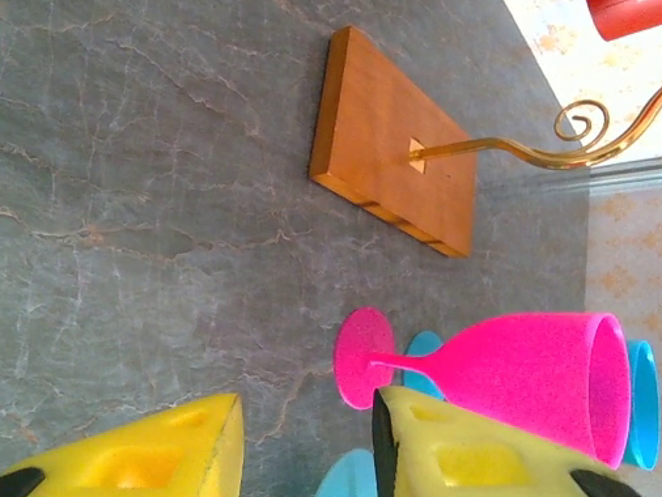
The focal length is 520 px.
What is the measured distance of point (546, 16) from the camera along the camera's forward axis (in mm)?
685

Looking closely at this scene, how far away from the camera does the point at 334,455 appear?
14.34 inches

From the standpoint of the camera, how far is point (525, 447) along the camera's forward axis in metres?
0.071

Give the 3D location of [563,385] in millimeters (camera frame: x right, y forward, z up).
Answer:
(116, 266, -68)

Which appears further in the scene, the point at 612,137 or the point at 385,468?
the point at 612,137

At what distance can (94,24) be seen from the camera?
242 mm

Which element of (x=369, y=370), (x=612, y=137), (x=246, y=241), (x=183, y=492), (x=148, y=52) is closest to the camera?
(x=183, y=492)

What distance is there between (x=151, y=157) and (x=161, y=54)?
5.9 cm

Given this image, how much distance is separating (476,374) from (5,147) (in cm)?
26.8

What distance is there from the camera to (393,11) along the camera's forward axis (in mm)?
456

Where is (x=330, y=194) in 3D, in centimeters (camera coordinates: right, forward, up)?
(-0.1, 37.5, 4.0)

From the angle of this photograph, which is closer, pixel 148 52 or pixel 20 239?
pixel 20 239

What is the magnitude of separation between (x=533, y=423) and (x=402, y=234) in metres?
0.202

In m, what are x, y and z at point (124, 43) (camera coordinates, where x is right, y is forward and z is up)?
(-0.106, 0.254, 0.106)

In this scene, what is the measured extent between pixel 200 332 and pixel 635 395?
0.316 m

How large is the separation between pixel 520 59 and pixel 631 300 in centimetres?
45.0

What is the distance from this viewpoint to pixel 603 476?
0.213ft

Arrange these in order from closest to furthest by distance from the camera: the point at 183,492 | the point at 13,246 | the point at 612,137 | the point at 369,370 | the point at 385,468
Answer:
the point at 183,492, the point at 385,468, the point at 13,246, the point at 369,370, the point at 612,137

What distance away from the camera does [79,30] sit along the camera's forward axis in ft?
0.776

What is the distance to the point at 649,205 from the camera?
0.918 m

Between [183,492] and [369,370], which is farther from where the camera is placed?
[369,370]

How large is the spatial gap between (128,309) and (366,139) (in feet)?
0.693

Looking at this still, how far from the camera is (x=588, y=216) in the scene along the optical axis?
90.2 centimetres
